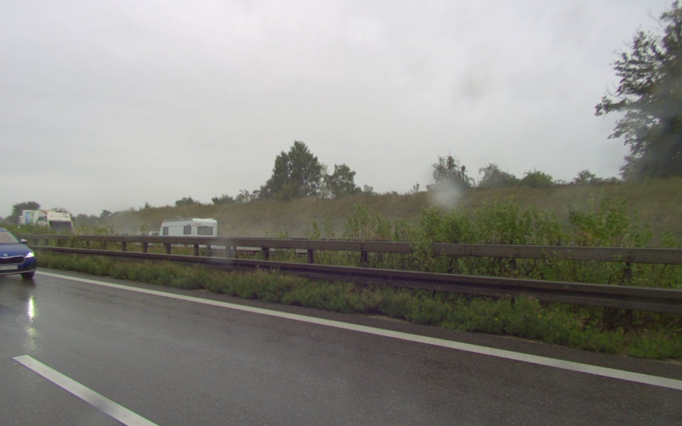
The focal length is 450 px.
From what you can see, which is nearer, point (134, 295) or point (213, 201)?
point (134, 295)

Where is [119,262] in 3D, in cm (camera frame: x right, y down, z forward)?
(-678, 147, 1335)

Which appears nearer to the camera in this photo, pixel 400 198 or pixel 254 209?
pixel 400 198

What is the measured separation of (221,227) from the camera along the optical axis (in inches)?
1246

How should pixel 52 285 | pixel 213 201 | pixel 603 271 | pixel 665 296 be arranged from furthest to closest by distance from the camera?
pixel 213 201 → pixel 52 285 → pixel 603 271 → pixel 665 296

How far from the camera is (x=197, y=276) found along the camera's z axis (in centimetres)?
1050

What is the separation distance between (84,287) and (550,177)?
3697 centimetres

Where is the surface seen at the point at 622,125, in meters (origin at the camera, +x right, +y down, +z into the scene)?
(24.92, -7.57, 42.53)

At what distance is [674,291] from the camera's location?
18.0 ft

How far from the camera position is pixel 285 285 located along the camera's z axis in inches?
347

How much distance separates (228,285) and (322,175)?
211 ft

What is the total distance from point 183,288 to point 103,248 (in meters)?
5.96

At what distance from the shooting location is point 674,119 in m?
38.9

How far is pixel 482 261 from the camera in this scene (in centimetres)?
749

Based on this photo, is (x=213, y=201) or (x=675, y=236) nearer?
(x=675, y=236)

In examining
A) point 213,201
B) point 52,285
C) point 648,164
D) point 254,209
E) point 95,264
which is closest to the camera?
point 52,285

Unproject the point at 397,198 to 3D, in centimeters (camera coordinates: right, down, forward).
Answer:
(544, -144, 4502)

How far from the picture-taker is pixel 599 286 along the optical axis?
19.4ft

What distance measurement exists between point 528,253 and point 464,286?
1.02m

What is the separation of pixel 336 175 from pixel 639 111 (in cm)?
4312

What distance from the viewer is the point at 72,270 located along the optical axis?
14.9m

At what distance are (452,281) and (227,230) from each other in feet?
88.5

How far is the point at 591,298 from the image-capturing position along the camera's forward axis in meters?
6.01
